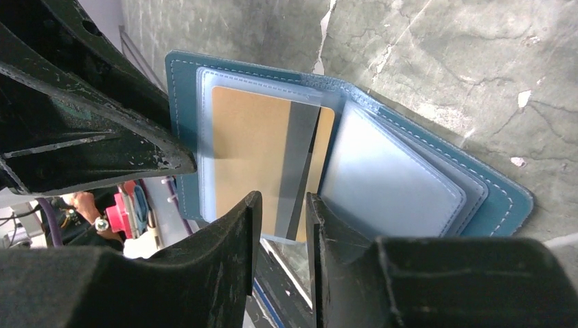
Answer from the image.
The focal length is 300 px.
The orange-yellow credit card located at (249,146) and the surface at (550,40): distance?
0.112 metres
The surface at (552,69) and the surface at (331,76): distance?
0.073 metres
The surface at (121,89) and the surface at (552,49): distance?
0.161 metres
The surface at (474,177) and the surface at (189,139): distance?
0.122 metres
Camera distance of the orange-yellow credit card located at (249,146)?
0.142 metres
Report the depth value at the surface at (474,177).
0.092 metres
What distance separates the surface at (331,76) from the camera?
0.127 metres
